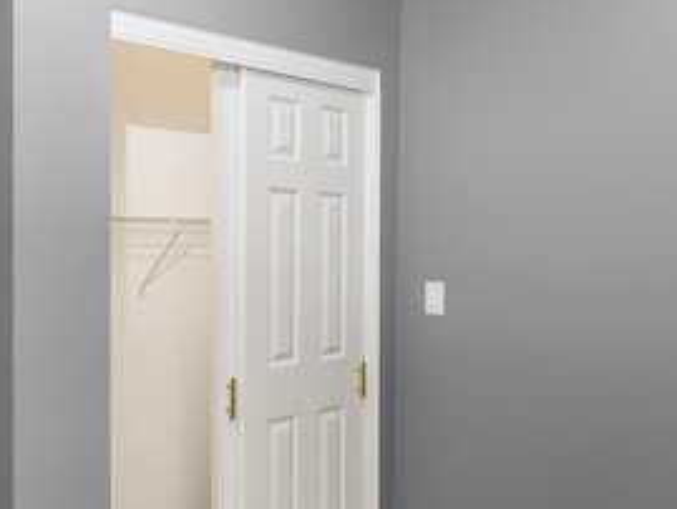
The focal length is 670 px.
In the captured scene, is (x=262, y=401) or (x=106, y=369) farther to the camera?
(x=262, y=401)

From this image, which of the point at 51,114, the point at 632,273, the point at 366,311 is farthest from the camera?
the point at 366,311

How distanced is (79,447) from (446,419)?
1502 millimetres

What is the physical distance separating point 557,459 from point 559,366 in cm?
32

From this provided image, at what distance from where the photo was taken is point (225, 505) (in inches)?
91.1

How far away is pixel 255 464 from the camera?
7.75ft

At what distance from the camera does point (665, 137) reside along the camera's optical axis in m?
2.31

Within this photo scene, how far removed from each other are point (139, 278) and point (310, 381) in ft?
2.84

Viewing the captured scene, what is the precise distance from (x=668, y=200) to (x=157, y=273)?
188 centimetres

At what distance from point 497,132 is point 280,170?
0.83 m

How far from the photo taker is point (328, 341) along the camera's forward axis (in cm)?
265

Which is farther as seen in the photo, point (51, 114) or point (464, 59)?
point (464, 59)

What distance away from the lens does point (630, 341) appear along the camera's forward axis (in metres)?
2.36

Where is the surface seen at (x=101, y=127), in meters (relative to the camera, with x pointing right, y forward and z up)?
(-0.70, 1.87, 0.37)

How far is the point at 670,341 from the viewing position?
2288 millimetres

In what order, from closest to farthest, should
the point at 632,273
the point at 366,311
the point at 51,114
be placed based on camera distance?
1. the point at 51,114
2. the point at 632,273
3. the point at 366,311

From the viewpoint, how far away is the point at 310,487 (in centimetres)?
258

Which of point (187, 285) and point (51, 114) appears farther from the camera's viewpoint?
point (187, 285)

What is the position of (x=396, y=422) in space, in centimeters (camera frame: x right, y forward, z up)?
(21, 292, -71)

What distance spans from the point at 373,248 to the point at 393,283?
21 centimetres

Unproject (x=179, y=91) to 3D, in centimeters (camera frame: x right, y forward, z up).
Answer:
(-73, 294, 73)

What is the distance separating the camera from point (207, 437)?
3.14 meters

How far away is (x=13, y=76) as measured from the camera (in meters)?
1.65
